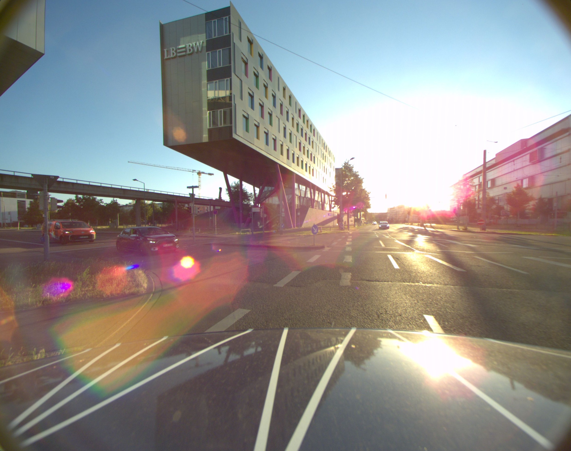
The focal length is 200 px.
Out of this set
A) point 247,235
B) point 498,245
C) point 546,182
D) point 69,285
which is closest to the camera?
point 69,285

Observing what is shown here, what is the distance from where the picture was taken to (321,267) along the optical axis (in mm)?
7269

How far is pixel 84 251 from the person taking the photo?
1277 cm

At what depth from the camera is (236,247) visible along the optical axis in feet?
43.0

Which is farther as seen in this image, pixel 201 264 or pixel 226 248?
pixel 226 248

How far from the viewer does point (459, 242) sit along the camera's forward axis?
12.7 metres

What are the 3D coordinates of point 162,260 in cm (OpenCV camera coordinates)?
(-587, 154, 945)

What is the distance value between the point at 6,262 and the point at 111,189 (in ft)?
89.1

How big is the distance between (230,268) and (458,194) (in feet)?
93.4

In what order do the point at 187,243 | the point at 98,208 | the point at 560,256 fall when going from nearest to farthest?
the point at 560,256, the point at 187,243, the point at 98,208

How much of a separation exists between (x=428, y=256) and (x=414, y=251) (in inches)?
46.5

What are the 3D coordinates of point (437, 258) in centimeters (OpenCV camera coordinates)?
(630, 129, 837)

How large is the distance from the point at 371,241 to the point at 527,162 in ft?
275

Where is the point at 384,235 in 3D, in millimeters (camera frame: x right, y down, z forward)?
(9974, 747, 20440)

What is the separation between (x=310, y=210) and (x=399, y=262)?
146ft

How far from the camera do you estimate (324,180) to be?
64.2 meters

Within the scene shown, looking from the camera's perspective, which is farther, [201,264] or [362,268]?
[201,264]

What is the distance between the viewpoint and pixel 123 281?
18.9 feet

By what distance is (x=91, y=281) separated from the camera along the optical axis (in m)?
5.72

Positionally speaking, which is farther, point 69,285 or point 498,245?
point 498,245

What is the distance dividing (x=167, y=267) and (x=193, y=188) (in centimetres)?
956

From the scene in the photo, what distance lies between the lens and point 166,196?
1539 inches

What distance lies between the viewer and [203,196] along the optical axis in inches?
1860
